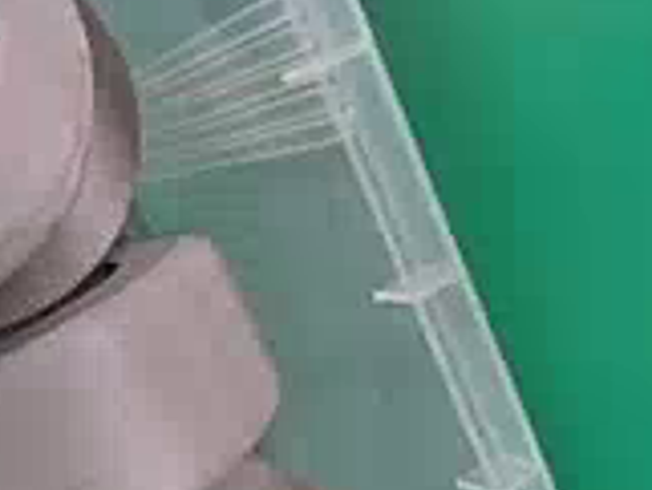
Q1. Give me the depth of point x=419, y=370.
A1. I'd estimate 184 millimetres.

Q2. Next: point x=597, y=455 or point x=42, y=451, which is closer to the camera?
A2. The closer one is point x=42, y=451.

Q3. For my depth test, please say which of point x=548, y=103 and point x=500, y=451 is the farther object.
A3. Point x=548, y=103 is the more distant one.

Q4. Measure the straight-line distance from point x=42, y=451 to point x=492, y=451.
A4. Roughly 92 millimetres in a straight line.

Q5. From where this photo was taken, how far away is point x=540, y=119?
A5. Its depth is about 374 millimetres.

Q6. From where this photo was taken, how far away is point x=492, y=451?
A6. Somewhere near 182 millimetres.

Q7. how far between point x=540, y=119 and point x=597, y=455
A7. I get 152 millimetres.

